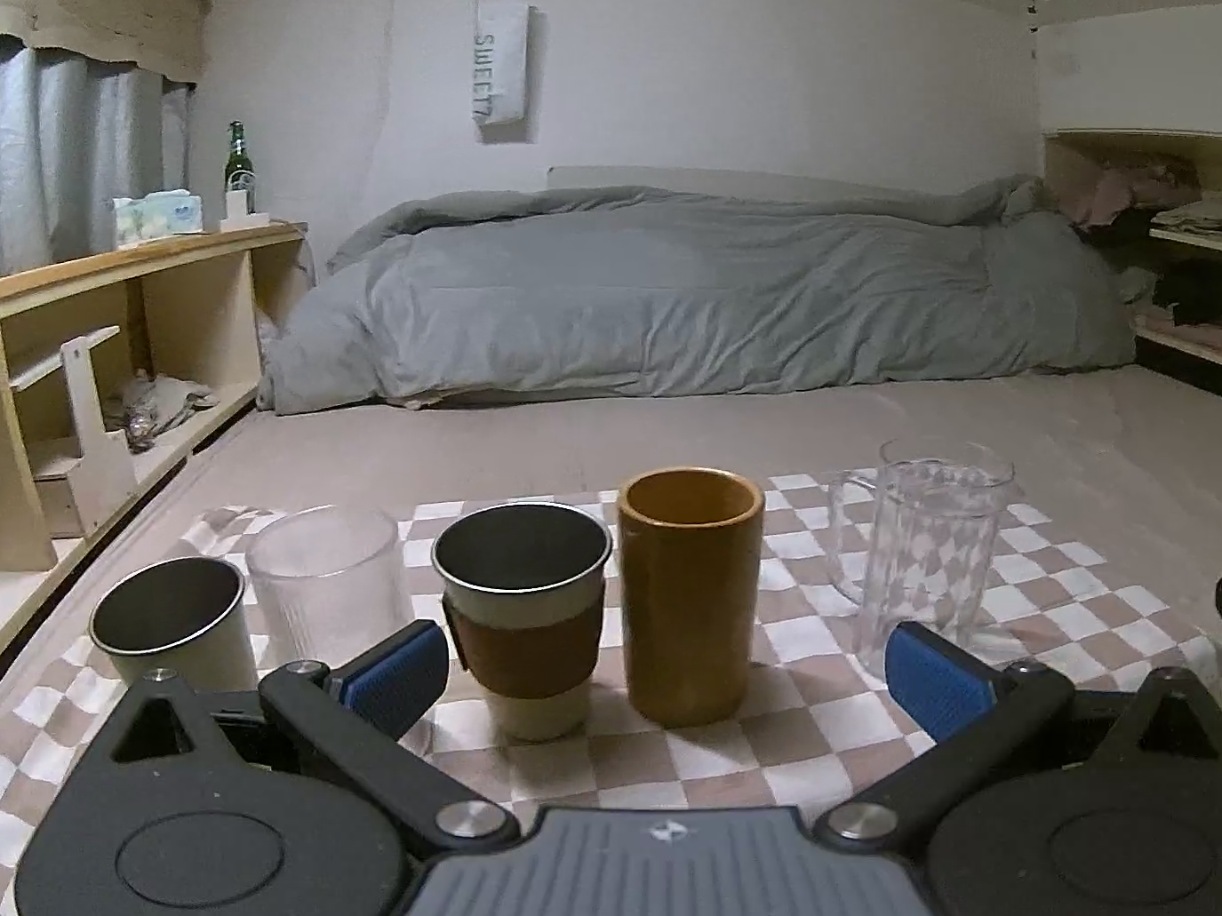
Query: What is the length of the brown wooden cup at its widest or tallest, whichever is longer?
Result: 13 cm.
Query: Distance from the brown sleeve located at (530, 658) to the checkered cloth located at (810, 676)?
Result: 17 cm.
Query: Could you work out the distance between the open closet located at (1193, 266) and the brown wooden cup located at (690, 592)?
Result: 180 cm.
